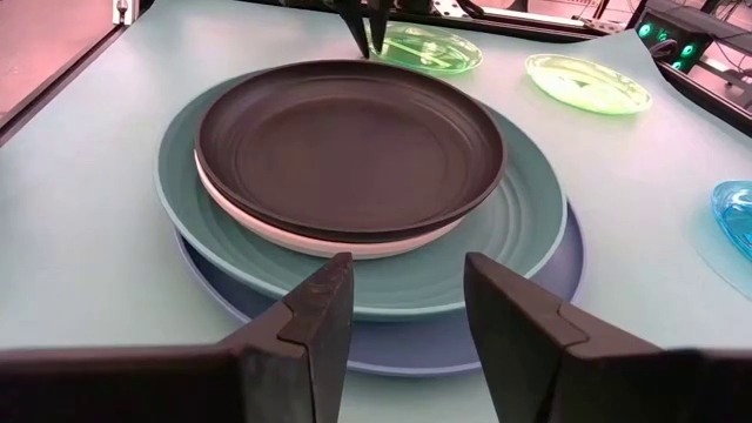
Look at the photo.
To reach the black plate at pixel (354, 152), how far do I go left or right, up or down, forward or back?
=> 2.6 cm to the left; 0.1 cm up; 17.3 cm forward
